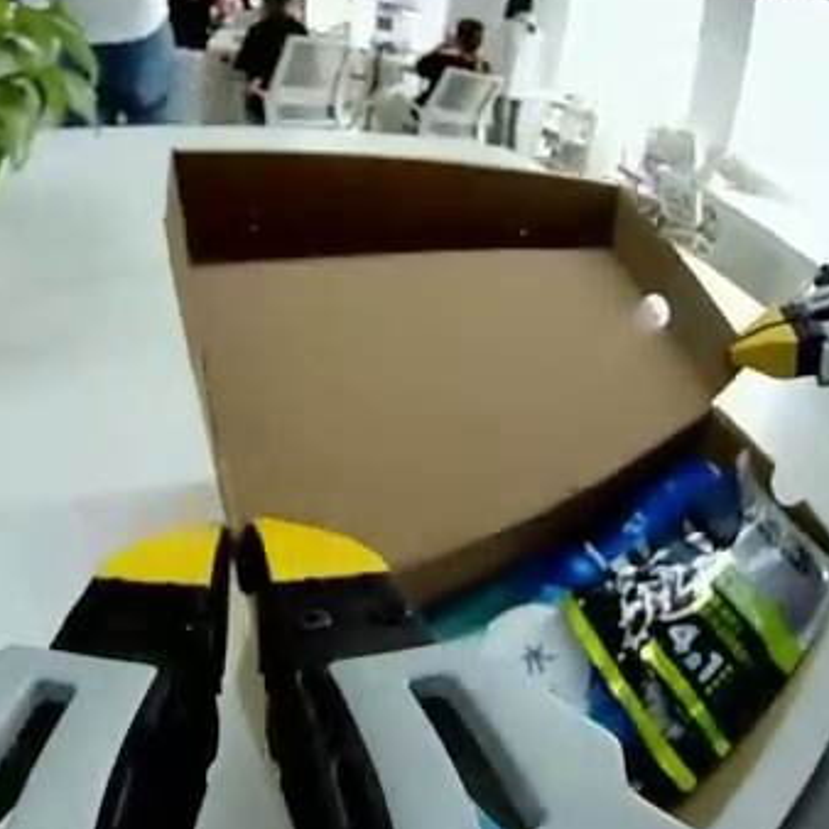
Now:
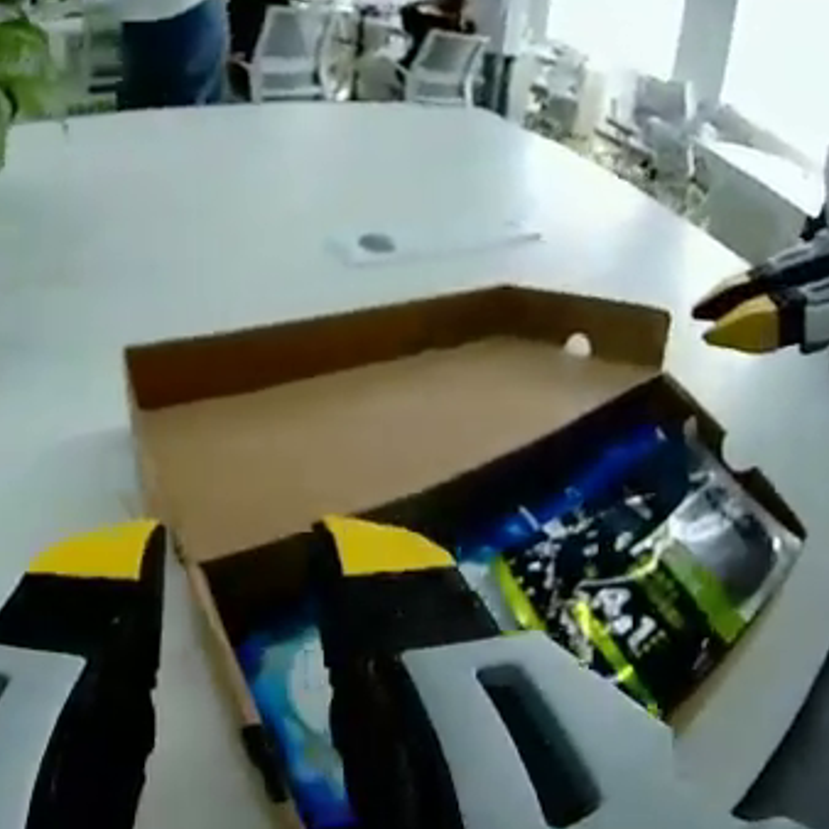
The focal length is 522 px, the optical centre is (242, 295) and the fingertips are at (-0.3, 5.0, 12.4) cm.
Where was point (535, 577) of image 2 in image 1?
[608, 616]
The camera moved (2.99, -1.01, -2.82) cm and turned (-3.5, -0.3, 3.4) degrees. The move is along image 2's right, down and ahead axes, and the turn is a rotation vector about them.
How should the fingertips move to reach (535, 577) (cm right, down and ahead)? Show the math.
Match in image 1: (608, 616)
Lens distortion: too large to triangulate
Depth by eye ≈ 18.2 cm
Right of the camera ≈ 13.2 cm
Down from the camera ≈ 12.7 cm
From the fingertips = (right, down, depth) - fingertips = (13.2, 12.7, 18.2) - (-0.3, 5.0, 12.4) = (13.5, 7.7, 5.8) cm
If I closed now, would that point be between the fingertips? no
